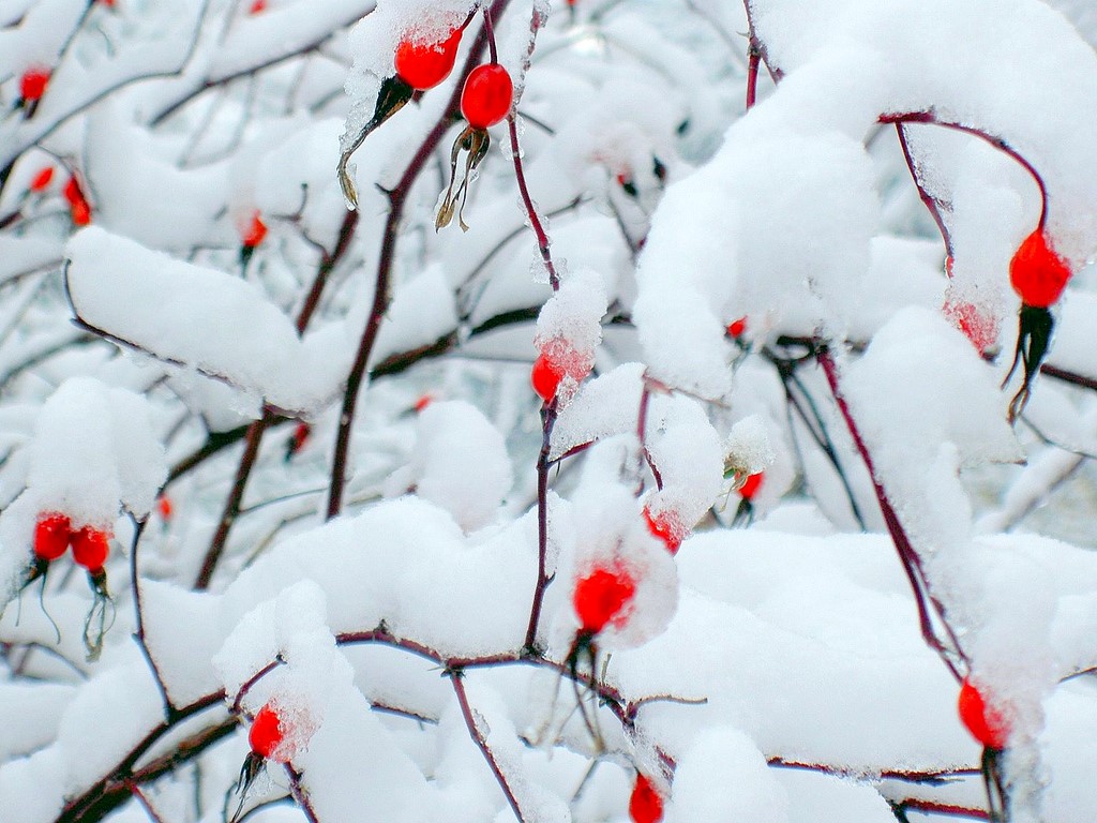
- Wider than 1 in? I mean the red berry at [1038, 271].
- No
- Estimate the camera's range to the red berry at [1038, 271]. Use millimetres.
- 288 mm
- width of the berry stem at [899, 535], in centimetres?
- 0.3 cm
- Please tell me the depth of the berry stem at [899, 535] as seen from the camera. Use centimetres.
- 27.3 cm
